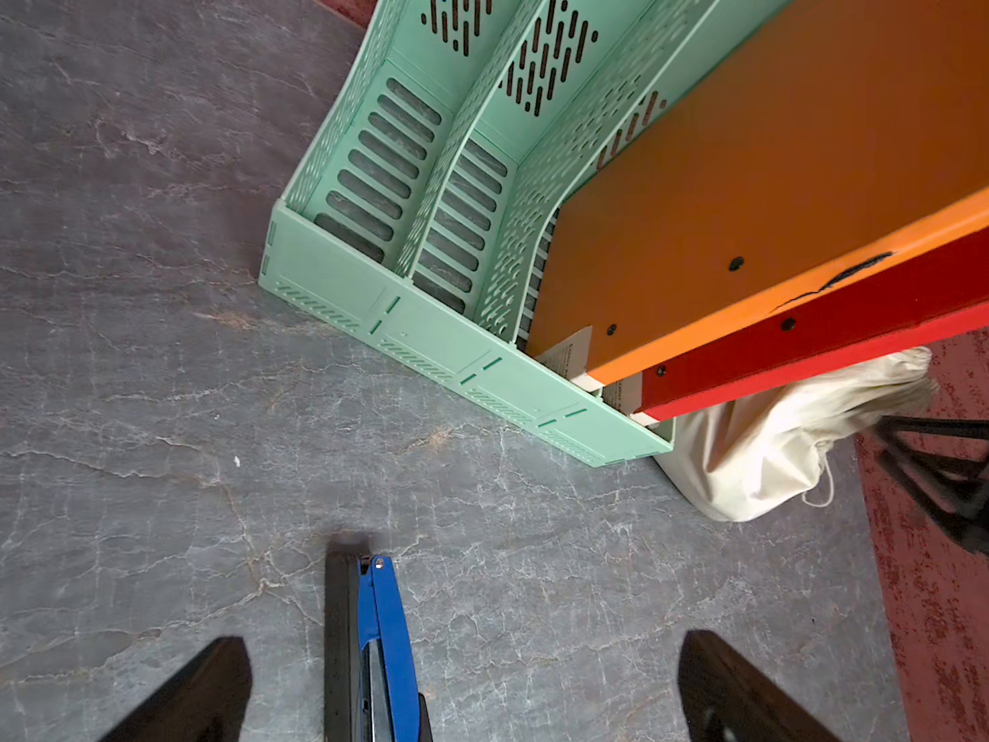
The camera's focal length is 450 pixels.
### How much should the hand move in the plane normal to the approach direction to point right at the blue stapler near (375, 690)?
Left: 0.053 m and down: 0.177 m

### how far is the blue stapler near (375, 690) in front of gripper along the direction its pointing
0.104 m

